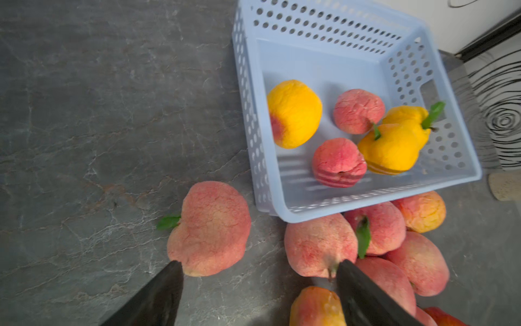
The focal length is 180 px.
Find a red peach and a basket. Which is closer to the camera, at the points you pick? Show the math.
Red peach: pixel (209, 237), depth ≈ 14.0 cm
Basket: pixel (340, 45), depth ≈ 31.6 cm
Depths: 14.0 < 31.6
Closer: red peach
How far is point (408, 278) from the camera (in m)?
0.22
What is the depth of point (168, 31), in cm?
22.9
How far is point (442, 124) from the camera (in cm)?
29.8
